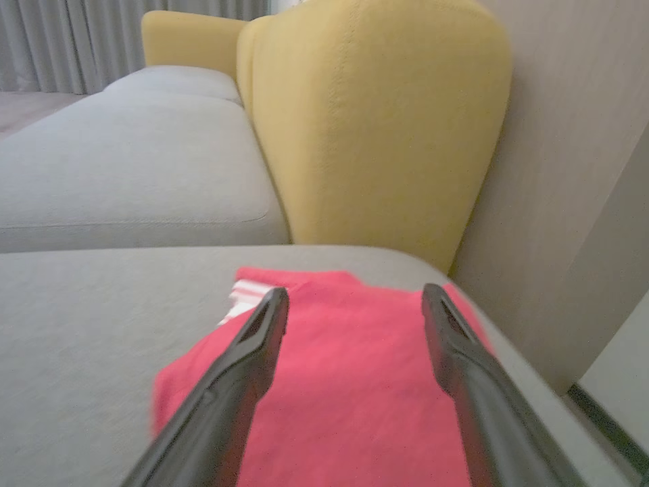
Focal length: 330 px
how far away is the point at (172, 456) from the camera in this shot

5.5 cm.

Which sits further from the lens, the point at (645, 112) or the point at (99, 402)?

The point at (645, 112).

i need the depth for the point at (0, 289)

27.9 cm.

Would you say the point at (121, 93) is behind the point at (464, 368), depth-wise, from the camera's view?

Yes.

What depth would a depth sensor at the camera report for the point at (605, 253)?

42.5 cm.

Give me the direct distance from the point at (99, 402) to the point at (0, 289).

16.5 cm.

